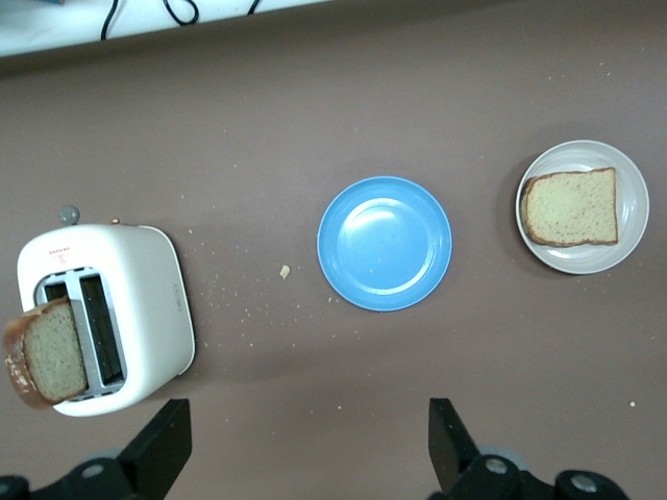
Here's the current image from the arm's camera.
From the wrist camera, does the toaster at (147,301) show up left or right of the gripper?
left
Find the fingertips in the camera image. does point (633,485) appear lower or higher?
lower
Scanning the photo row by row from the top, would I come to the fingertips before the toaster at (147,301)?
no
